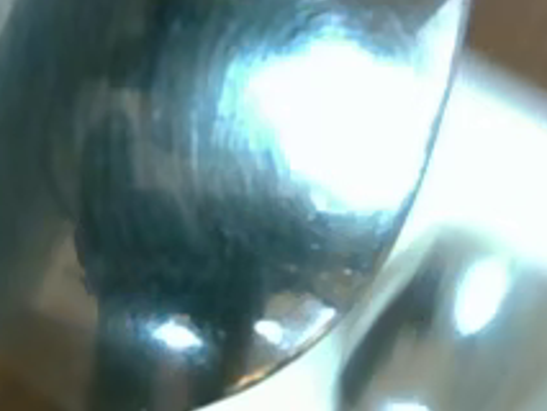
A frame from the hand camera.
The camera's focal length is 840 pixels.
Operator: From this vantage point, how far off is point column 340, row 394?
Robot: 24.9 cm or so.
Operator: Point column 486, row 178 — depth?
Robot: About 16.9 cm from the camera.
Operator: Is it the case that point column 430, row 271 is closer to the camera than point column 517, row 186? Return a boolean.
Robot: false
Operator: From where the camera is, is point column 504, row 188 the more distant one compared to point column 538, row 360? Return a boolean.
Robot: false
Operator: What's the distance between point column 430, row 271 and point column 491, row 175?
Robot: That's roughly 6.3 cm.
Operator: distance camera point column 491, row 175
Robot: It's 16.9 cm away.
